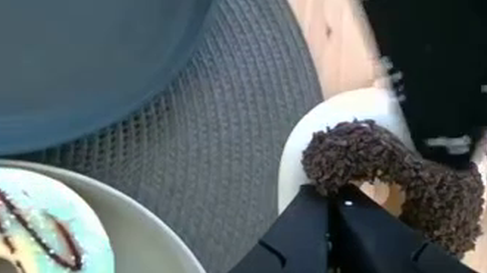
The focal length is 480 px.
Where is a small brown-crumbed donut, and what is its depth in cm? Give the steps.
Pixel: (355, 154)
Opposite edges: (312, 139), (479, 217)
Apparent size = √((479 − 312)² + (217 − 139)²) = 184 px
Real size ≈ 4.2 cm
Distance = focal length × real size ÷ apparent size = 480 × 4.2 ÷ 184 = 11.0 cm
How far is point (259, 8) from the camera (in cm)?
26.4
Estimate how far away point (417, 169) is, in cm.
10.4
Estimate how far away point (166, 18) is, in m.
0.236
